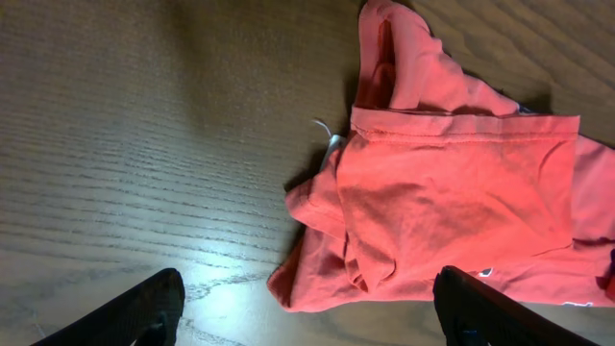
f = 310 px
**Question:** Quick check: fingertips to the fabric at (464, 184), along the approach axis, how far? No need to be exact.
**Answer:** 14 cm

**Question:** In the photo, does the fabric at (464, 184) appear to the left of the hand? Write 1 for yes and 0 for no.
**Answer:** 0

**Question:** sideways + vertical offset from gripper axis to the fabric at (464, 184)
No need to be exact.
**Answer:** right 12 cm, then down 4 cm

